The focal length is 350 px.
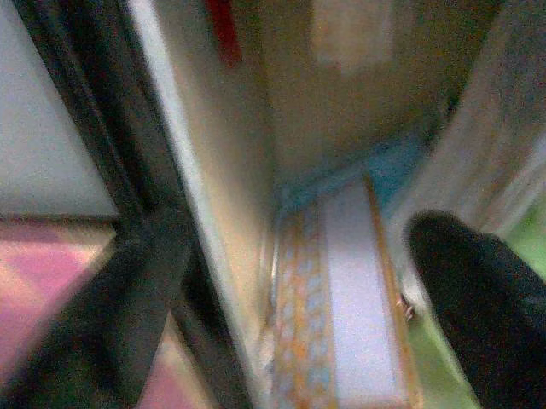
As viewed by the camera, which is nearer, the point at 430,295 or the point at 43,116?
the point at 430,295

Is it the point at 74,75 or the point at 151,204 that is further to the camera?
the point at 151,204

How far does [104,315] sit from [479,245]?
0.243 ft

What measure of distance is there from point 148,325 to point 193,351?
15.5 cm

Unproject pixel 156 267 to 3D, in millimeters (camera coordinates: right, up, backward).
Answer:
(-27, -14, -77)

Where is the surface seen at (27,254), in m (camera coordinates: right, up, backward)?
(-0.128, -0.026, -0.179)

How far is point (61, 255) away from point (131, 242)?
120 millimetres

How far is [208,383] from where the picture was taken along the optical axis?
9.46 inches

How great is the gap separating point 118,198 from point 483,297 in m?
0.123

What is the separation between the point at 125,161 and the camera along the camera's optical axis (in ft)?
0.410

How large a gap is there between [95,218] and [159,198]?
0.116ft

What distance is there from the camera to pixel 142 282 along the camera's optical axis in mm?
70

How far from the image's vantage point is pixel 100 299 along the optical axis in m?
0.062

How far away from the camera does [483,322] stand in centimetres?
6.9

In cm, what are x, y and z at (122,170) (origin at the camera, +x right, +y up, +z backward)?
(-5.6, 1.2, -12.7)

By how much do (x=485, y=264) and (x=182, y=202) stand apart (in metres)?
0.108

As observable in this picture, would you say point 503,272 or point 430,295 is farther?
point 430,295

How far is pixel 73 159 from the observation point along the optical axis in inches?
5.18

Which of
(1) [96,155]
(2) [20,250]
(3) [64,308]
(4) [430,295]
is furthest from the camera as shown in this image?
(2) [20,250]

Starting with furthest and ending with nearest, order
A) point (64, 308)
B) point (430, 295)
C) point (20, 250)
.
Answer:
point (20, 250) → point (430, 295) → point (64, 308)

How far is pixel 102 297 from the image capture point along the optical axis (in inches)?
2.47

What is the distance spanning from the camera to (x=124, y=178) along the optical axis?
12.8 cm

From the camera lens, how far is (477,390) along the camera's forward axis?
0.228ft
